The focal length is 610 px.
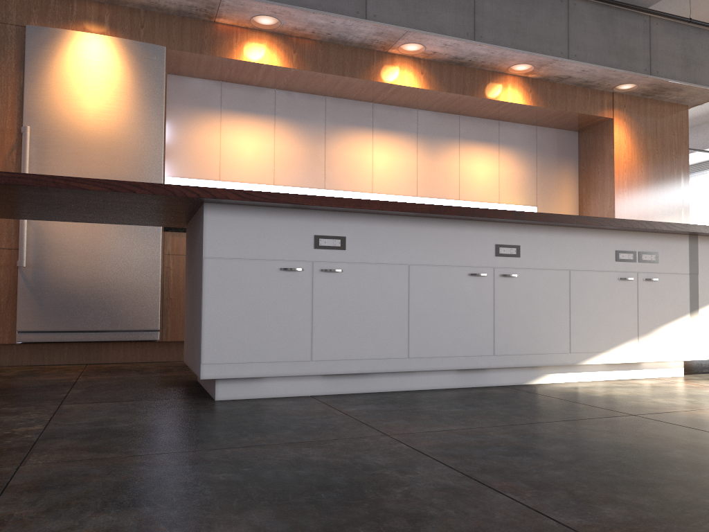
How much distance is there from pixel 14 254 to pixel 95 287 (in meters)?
0.58

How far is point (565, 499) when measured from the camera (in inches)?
55.9

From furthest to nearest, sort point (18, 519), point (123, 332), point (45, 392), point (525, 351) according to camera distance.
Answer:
point (123, 332), point (525, 351), point (45, 392), point (18, 519)

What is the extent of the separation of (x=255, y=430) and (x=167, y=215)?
1.51 metres

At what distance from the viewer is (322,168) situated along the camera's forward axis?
581 centimetres

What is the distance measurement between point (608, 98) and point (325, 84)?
10.0ft

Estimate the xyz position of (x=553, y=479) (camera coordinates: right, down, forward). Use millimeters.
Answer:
(447, 517, 1583)

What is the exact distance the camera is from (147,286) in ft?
15.2

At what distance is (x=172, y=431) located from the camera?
2.16m

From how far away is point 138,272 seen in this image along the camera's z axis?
4.60m

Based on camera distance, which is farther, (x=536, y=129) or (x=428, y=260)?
(x=536, y=129)

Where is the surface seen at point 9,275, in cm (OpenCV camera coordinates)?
(-262, -3, 433)

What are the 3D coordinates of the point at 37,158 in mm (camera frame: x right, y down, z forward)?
(-2453, -859, 4376)

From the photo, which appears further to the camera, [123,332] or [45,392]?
[123,332]

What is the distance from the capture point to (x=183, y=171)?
533 centimetres

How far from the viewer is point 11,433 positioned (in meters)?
2.10

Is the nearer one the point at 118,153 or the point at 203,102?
the point at 118,153

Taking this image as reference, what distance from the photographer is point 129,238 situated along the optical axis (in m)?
4.58

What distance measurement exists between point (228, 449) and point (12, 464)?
0.58 m

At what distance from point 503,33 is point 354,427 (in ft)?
14.2

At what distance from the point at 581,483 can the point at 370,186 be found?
470 centimetres

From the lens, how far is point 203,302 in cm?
278

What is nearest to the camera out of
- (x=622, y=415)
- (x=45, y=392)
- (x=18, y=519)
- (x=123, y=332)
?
(x=18, y=519)
